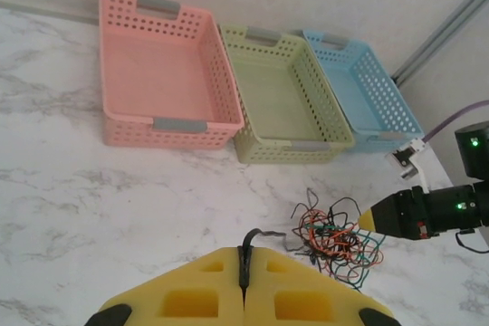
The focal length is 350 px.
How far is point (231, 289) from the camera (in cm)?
7.0
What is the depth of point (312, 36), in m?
0.808
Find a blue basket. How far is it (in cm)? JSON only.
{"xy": [383, 123], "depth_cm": 83.6}
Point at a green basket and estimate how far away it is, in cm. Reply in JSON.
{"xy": [294, 119], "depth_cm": 73.6}
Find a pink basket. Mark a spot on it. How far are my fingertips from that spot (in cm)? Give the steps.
Where the fingertips would meet: pixel (246, 270), depth ≈ 9.5 cm
Pink basket: pixel (169, 94), depth ≈ 63.8 cm
Ahead = object depth − fingertip depth = 63.8 − 9.5 = 54.3 cm
Right of the fingertips ≈ -13.2 cm
Down from the fingertips ≈ -14.7 cm
Straight-line distance = √(ahead² + right² + down²) = √(54.3² + (-13.2)² + (-14.7)²) = 57.8 cm
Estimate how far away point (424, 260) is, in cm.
66.4
